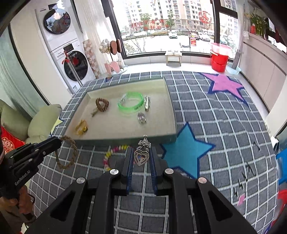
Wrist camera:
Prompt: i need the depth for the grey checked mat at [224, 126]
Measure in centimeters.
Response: 21.3 cm

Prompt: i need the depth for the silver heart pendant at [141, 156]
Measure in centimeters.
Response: 12.6 cm

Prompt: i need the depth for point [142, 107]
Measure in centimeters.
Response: 30.0 cm

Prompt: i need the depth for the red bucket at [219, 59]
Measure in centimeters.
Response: 115.5 cm

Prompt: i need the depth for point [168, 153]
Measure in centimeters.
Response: 20.9 cm

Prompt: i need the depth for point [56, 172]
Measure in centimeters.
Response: 21.8 cm

